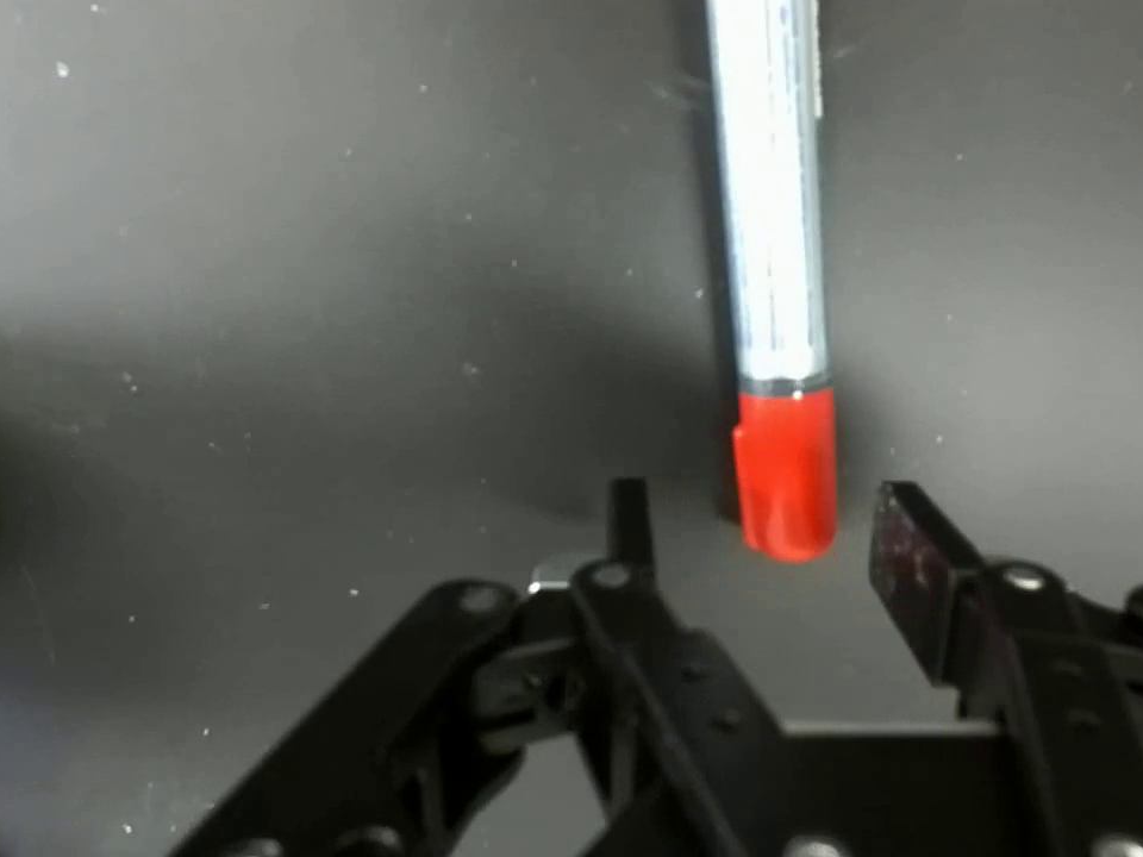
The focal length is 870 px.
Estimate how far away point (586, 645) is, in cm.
11.5
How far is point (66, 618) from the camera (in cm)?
19.1
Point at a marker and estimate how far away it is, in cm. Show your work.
Pixel: (766, 61)
Endpoints: (731, 281), (822, 277)
Span in pixels = √((822 - 731)² + (281 - 277)²) = 91 px
Physical span ≈ 1.6 cm
Distance from the camera = focal length · physical span / span in pixels = 870 · 1.6 / 91 = 15.3 cm
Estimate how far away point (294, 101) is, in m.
0.161
